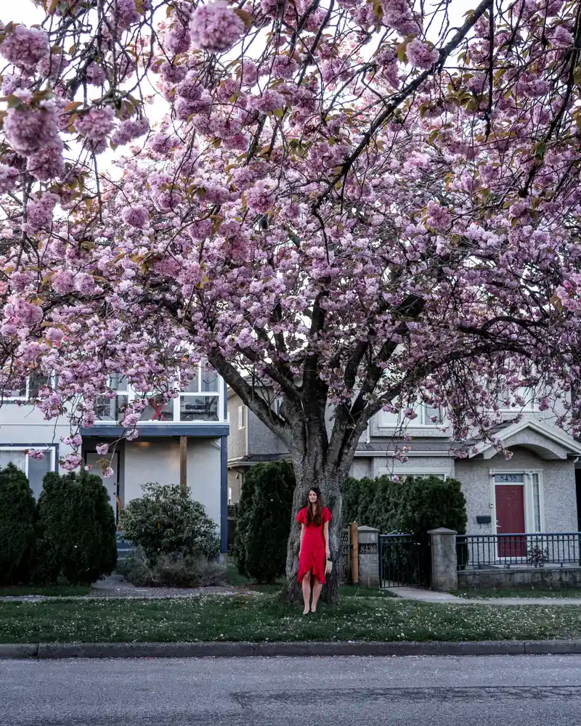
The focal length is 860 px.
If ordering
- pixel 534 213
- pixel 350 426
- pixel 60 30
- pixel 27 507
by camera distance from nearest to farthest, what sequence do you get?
pixel 60 30, pixel 534 213, pixel 350 426, pixel 27 507

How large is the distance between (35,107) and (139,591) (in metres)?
14.1

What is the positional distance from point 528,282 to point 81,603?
827 cm

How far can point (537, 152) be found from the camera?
5.79 metres

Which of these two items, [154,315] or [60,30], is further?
[154,315]

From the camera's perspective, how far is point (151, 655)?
392 inches

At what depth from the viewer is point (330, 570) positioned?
12086 millimetres

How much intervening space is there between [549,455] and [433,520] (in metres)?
7.99

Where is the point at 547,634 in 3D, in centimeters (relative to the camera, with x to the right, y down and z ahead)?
(335, 354, 1117)

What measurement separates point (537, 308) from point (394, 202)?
9.09 ft

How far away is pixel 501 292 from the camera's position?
11.8 meters

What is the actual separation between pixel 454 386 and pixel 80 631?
24.0 feet

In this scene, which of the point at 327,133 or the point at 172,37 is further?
the point at 327,133

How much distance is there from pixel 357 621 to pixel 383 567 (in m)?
6.07

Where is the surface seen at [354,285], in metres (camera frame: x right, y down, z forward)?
(0.86, -1.04, 11.52)

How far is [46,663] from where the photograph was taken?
934cm

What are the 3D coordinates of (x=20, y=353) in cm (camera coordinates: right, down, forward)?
(-274, -9, 870)

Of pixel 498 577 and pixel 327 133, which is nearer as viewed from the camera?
pixel 327 133

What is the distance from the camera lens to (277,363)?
13.0 metres

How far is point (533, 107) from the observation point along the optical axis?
697cm

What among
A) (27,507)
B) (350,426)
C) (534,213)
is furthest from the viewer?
(27,507)

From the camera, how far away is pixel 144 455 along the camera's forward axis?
24.4 meters

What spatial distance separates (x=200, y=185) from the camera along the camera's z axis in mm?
5582
